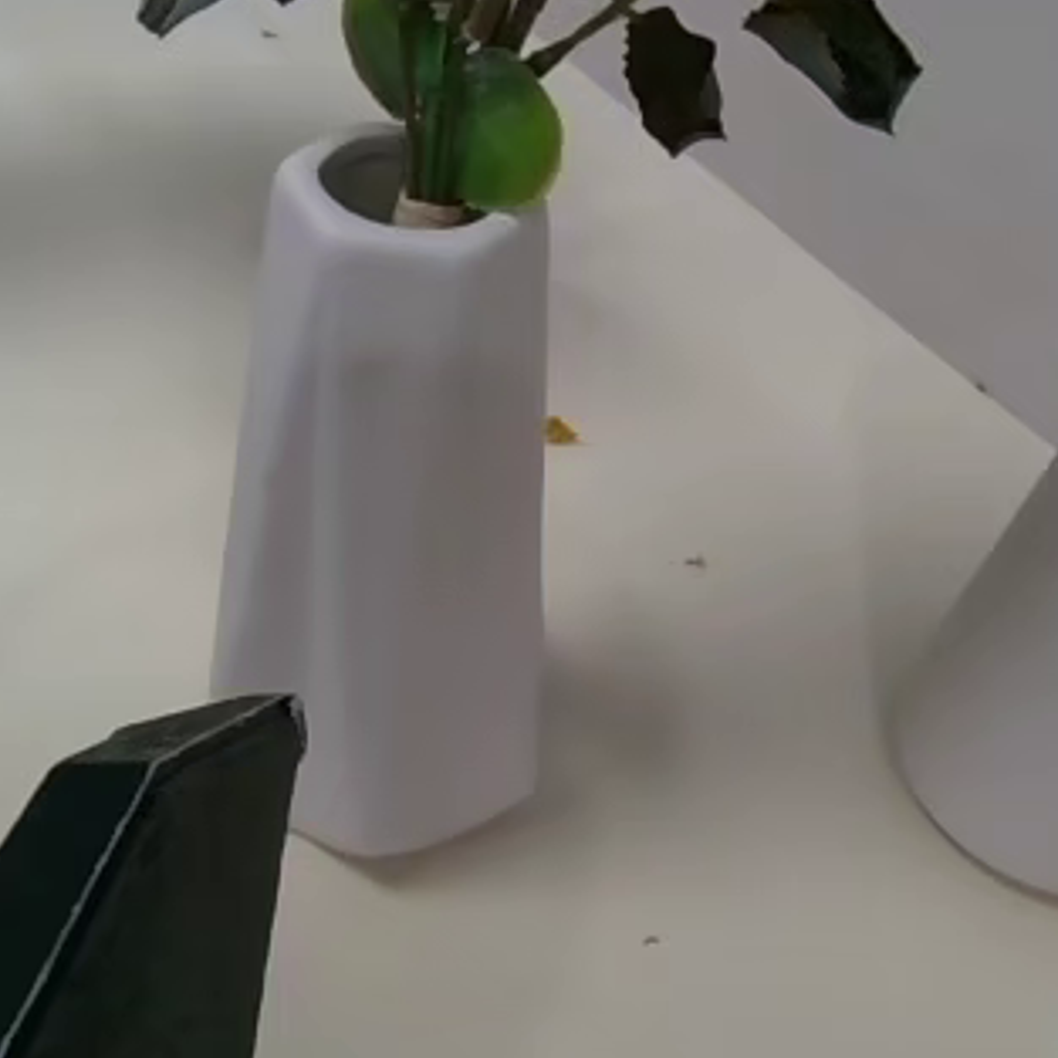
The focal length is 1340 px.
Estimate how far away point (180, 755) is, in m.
0.08
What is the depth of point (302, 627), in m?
0.26
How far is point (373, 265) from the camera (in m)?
0.21
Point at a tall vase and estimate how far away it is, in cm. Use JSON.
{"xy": [387, 488], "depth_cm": 23.5}
